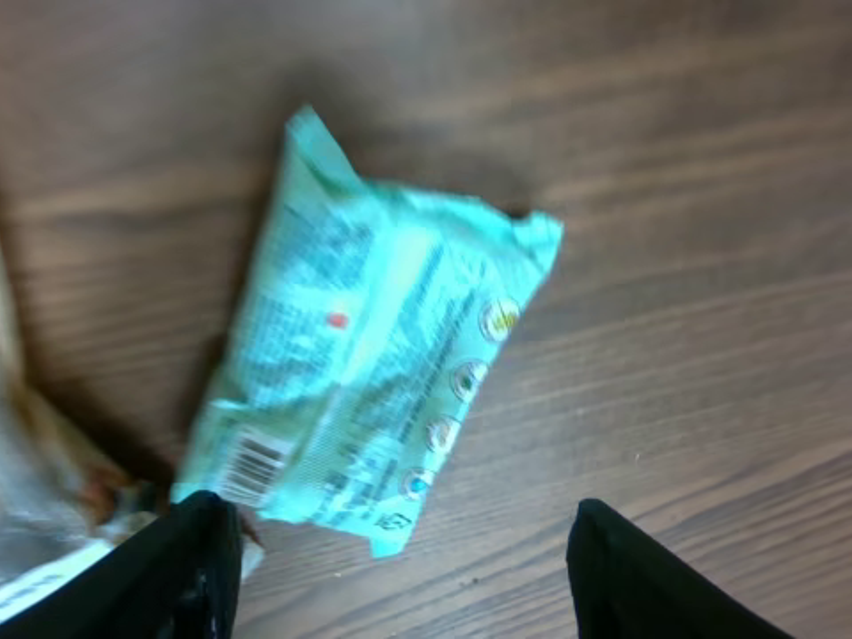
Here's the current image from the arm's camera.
Would taping a card over the right half of the image leave the barcode mostly uncovered?
Answer: Yes
To bring the barcode and the gripper together by moving only the gripper, which way should it go in the camera view: right or left?
Answer: Left
Printing this photo line by line beginning at the top, would the green packet located at <400, 272> start printing later than the barcode?
Answer: No
